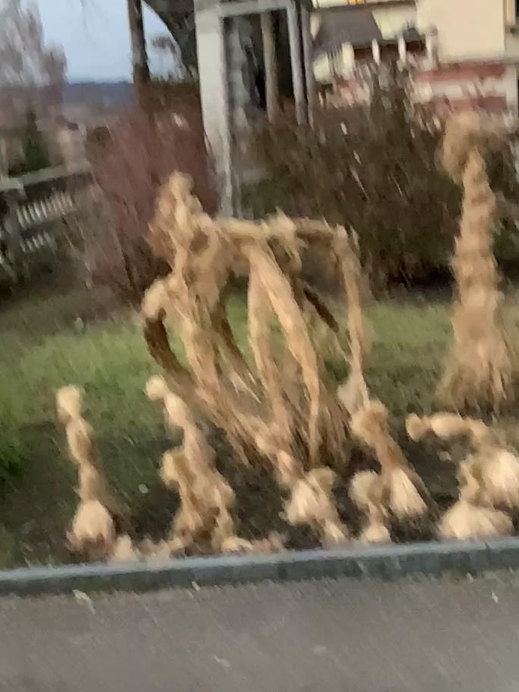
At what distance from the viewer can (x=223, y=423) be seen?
466cm

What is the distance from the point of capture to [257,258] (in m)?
4.73

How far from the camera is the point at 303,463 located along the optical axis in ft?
14.7

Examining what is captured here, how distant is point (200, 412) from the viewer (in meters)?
4.74

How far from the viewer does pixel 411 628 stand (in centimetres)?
358

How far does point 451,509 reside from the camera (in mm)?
4106

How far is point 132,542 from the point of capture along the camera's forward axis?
14.2 ft

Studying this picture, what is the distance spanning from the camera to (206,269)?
15.8 feet
